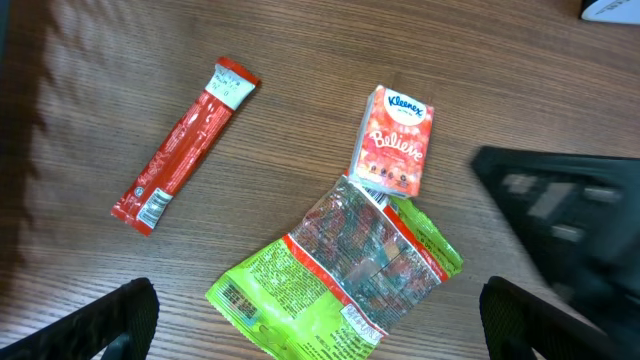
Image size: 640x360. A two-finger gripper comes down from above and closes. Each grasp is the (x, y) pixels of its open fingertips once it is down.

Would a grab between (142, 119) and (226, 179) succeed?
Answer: Yes

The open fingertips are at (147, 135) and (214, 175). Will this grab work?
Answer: Yes

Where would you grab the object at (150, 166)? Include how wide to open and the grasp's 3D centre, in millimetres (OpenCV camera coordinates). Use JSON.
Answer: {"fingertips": [[158, 126], [215, 166]], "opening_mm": 53, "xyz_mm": [-105, -26, 254]}

